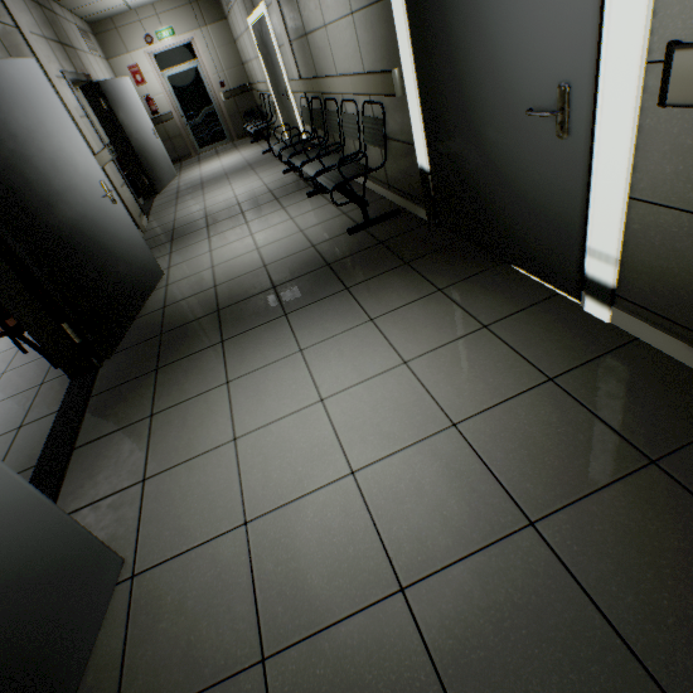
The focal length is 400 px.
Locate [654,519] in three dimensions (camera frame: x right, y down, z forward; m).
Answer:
(0.99, 0.56, 1.37)

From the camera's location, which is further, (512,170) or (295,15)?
(295,15)

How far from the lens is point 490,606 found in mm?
1305

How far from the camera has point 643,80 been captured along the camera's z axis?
1.42 metres

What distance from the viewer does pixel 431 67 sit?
249cm

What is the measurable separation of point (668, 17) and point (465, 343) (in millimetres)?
1460

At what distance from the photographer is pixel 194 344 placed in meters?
3.00

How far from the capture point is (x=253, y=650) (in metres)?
1.38

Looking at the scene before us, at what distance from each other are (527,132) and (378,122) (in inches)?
73.5

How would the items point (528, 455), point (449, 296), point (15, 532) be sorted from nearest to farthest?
point (15, 532), point (528, 455), point (449, 296)

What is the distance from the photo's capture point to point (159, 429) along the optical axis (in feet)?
7.76

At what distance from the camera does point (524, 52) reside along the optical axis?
1.79 meters

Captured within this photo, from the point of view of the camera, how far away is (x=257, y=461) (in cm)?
198

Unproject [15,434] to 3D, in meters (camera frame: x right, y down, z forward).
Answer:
(-2.27, 0.59, 2.72)

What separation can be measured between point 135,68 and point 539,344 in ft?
38.4

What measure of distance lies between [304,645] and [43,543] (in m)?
0.94

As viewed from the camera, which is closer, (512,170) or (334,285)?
(512,170)

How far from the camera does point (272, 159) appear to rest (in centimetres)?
755

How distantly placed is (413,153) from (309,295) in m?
1.49

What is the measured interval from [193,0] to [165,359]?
34.7 feet

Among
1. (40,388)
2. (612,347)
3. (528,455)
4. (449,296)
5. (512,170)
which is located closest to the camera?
(528,455)

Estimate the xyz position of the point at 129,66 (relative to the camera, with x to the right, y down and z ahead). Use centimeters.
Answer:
(-530, -684, 929)

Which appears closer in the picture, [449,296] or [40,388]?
[449,296]
